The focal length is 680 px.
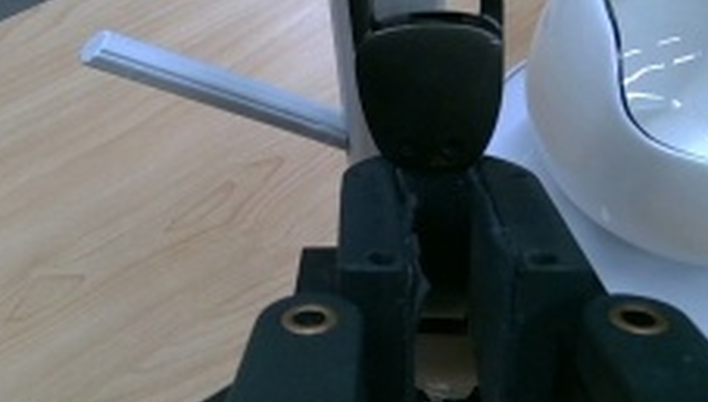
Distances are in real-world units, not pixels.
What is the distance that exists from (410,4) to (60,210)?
0.256 meters

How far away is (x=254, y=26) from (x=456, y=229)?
0.960 feet

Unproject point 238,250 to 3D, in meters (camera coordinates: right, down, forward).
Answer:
(-0.048, 0.021, 0.284)

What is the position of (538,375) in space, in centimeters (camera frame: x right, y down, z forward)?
(2.2, 2.1, 8.2)

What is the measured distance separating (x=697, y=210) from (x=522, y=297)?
15.0 cm

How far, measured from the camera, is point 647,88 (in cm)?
28.2

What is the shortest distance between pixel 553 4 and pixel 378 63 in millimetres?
168

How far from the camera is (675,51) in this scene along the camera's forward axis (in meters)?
0.273

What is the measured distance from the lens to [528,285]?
78 millimetres

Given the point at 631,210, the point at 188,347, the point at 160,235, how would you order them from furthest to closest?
the point at 160,235 > the point at 188,347 > the point at 631,210

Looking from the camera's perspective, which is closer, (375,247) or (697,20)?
(375,247)

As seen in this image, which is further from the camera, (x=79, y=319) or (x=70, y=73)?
(x=70, y=73)

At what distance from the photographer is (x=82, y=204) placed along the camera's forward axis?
30.2cm

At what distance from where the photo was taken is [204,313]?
268 mm

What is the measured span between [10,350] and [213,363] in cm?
7.9

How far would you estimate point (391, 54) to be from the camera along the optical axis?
0.288 feet

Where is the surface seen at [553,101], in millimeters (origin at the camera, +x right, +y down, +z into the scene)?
(69, -34, 230)

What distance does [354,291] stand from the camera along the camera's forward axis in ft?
0.262

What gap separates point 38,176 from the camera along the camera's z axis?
31.2cm

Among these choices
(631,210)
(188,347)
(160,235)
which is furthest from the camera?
(160,235)

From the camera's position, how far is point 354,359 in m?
0.068

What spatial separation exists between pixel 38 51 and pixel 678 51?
1.040ft

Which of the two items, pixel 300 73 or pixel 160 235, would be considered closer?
pixel 160 235
